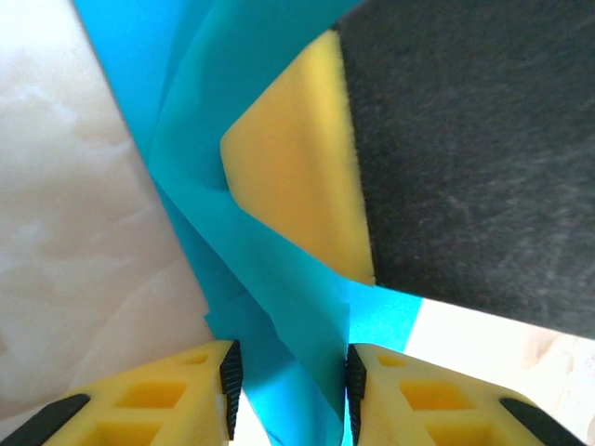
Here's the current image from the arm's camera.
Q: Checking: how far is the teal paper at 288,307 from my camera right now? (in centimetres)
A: That's 9.9cm.
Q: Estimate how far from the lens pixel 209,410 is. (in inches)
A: The depth is 2.5in.
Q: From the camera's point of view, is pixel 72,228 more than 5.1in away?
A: No.
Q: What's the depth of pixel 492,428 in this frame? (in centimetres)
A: Approximately 5.6cm.
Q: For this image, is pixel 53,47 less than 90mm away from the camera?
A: Yes.
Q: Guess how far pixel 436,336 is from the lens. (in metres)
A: Around 0.134m.
